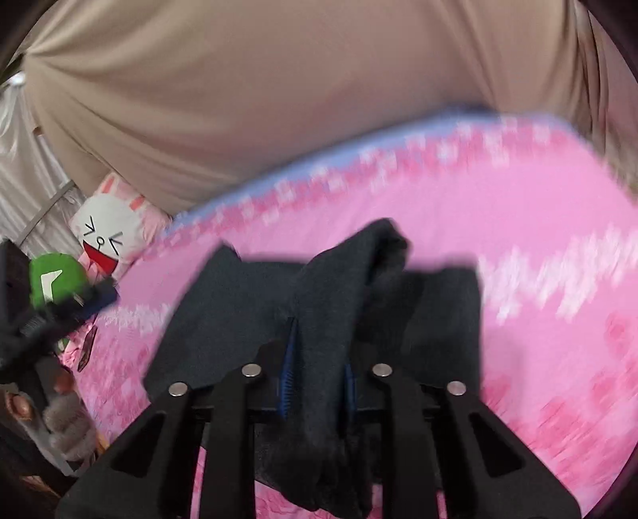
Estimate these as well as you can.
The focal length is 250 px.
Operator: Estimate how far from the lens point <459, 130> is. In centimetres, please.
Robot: Around 35.7 cm.
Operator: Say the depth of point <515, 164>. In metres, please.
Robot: Around 0.248 m.
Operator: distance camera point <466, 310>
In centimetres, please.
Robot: Around 15.1 cm.
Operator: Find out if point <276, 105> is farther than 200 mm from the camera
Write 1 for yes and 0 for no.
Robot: 1
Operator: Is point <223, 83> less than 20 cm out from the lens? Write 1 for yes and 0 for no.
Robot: 0
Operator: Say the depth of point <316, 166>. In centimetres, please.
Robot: Around 50.3 cm.
